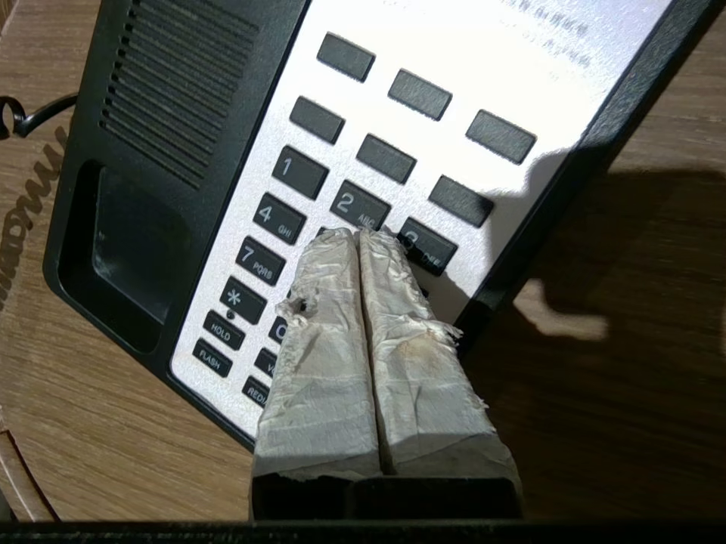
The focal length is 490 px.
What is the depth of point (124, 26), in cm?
14.8
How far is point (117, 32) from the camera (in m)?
0.150
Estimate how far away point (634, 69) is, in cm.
9.9
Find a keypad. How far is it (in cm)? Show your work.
Location: (359, 206)
Edges: (337, 194), (383, 221)
Apparent span = √((383 - 337)² + (221 - 194)²) = 53 px
Real span ≈ 1.4 cm
Depth = focal length × real span / apparent span = 490 × 1.4 / 53 = 12.9 cm
